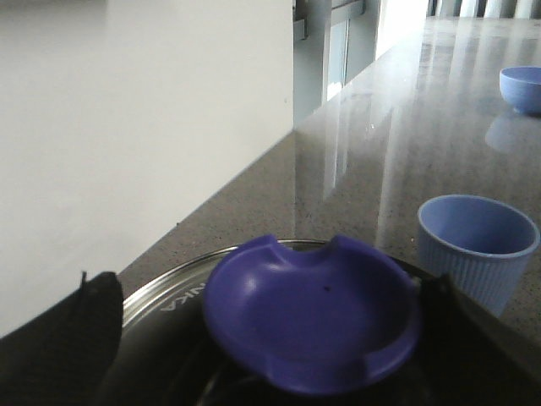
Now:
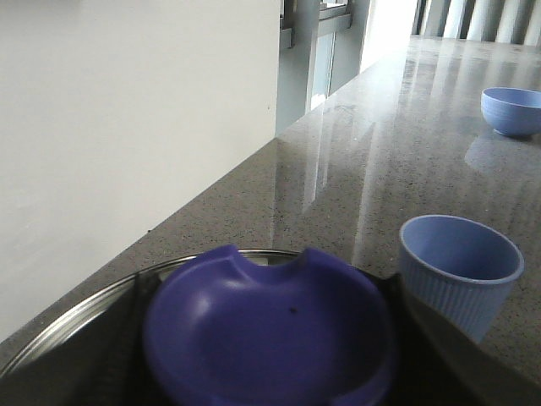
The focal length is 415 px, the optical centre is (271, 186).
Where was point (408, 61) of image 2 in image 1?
[424, 44]
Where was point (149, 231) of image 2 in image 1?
[177, 223]
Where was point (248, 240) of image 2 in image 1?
[272, 228]
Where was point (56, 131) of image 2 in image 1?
[89, 133]
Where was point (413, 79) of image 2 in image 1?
[430, 62]
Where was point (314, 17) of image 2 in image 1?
[327, 5]
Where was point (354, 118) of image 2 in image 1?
[371, 106]
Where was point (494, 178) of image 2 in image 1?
[514, 157]
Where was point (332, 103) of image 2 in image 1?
[349, 92]
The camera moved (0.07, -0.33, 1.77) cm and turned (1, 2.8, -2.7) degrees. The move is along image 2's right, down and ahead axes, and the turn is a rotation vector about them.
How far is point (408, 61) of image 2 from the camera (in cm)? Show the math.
Match in image 1: (424, 44)
Lens distortion: small
With the camera's turn undone = (424, 44) rotated by (-1, -2.8, 2.7) degrees = (407, 61)
Shift in x = 407 - 408 = -1 px, too small to triangulate
Depth by eye ≈ 149.5 cm
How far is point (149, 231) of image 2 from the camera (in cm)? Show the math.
Match in image 1: (177, 223)
Lens distortion: small
With the camera's turn undone = (177, 223) rotated by (-1, -2.8, 2.7) degrees = (153, 226)
Shift in y = 226 - 231 = -5 px, too small to triangulate
Depth by eye ≈ 48.0 cm
